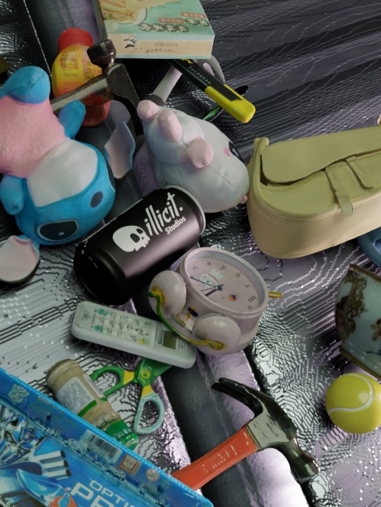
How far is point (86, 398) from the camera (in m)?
0.667
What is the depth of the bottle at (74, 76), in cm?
91.6
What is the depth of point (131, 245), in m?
0.750
